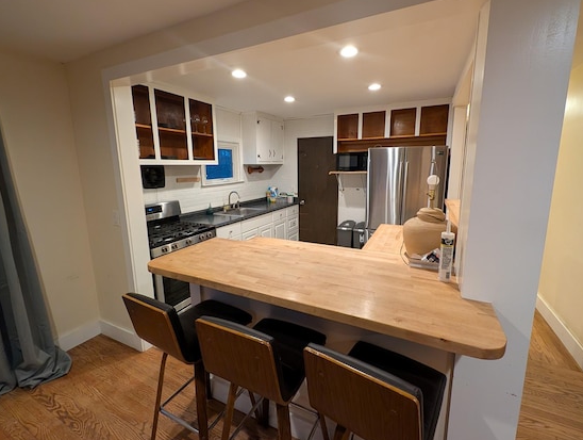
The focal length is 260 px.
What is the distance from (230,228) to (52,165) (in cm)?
164

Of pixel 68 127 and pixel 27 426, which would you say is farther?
pixel 68 127

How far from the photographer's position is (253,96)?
3.00 metres

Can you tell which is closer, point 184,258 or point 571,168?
point 184,258

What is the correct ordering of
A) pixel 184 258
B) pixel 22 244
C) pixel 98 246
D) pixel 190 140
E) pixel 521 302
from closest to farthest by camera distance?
pixel 521 302
pixel 184 258
pixel 22 244
pixel 98 246
pixel 190 140

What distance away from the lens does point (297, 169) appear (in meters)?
4.58

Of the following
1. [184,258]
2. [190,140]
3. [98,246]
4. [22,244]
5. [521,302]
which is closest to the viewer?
[521,302]

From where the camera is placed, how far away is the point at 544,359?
208 centimetres

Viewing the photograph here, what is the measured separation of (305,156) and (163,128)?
7.83 feet

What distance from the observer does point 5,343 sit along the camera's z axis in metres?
1.95

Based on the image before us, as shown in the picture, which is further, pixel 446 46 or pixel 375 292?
pixel 446 46

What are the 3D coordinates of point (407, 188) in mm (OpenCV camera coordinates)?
(1419, -398, 3107)

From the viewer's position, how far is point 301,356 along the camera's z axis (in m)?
1.13

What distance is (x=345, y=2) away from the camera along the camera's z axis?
1033 millimetres

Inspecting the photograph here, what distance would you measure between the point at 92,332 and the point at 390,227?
9.76 ft

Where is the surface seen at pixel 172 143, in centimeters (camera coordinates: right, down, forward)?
(-127, -84, 283)

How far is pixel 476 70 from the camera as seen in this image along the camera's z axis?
101 centimetres

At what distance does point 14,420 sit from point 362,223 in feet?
12.8

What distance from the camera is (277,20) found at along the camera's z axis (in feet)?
3.89

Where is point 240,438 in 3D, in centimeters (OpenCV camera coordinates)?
(-28, 123, 156)

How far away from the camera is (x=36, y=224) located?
2.09 metres

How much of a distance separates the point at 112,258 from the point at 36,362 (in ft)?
2.63

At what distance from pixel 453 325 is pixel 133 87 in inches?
115
